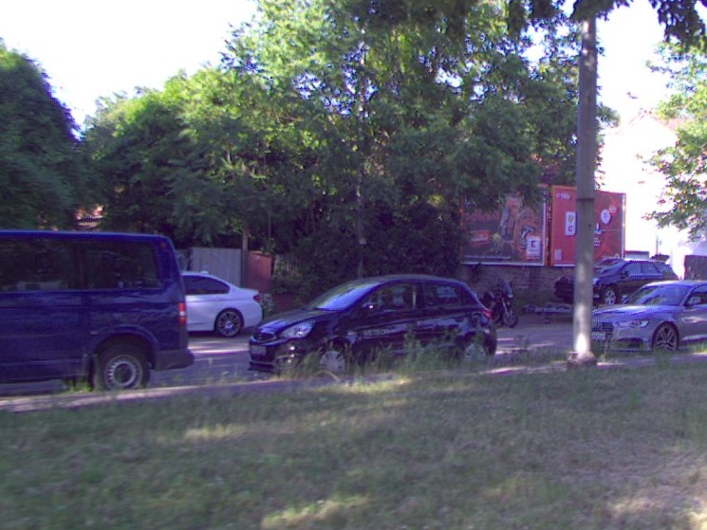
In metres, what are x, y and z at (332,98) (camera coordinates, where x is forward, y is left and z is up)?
(29.73, 0.58, 5.01)

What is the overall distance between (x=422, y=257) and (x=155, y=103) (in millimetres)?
8880

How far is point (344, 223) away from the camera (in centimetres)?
2917

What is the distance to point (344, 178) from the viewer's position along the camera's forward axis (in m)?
29.3

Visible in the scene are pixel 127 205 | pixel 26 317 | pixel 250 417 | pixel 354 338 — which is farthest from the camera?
pixel 127 205

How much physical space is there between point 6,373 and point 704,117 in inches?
1433

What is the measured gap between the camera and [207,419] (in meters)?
7.39

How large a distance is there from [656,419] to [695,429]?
504 mm

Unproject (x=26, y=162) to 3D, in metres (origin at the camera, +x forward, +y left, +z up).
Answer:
(22.19, 7.29, 2.20)

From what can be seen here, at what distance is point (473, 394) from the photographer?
8522 mm

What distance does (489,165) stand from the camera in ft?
73.6

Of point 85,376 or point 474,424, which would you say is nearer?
point 474,424

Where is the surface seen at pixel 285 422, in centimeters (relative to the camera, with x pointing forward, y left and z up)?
(725, 50, -116)

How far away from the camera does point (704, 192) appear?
126 ft

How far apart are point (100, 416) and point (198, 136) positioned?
17.1 m

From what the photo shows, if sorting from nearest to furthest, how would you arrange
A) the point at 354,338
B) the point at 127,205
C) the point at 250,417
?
1. the point at 250,417
2. the point at 354,338
3. the point at 127,205

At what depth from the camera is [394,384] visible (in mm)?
8854

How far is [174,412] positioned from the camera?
295 inches

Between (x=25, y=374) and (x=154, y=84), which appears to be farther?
(x=154, y=84)

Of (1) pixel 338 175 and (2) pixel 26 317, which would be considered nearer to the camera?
(2) pixel 26 317

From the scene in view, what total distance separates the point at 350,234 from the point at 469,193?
16.3 feet

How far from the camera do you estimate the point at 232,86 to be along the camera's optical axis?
85.2ft

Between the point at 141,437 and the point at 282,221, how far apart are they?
2034cm
